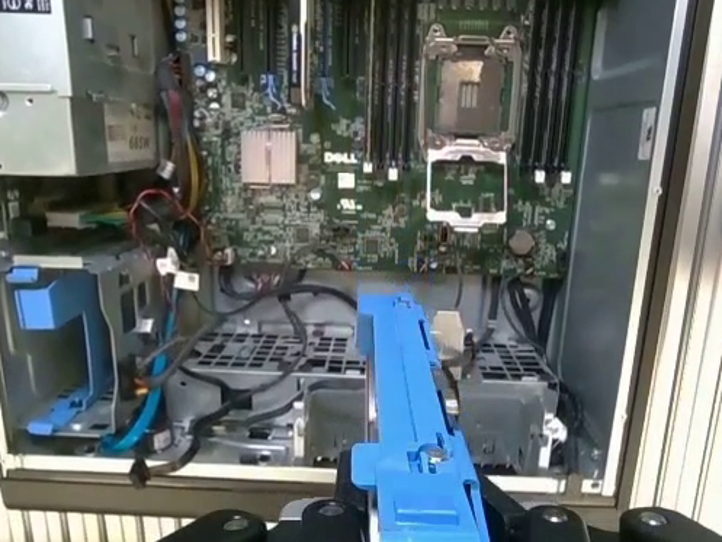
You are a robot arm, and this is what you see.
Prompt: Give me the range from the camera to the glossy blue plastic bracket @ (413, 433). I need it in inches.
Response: 5.4 inches

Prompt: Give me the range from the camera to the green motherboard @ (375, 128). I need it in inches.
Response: 18.4 inches

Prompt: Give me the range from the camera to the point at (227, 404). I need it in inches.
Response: 17.2 inches

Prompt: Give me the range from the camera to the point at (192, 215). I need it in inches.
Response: 17.5 inches

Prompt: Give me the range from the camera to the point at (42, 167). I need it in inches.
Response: 13.3 inches

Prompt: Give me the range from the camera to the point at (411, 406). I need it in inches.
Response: 6.0 inches

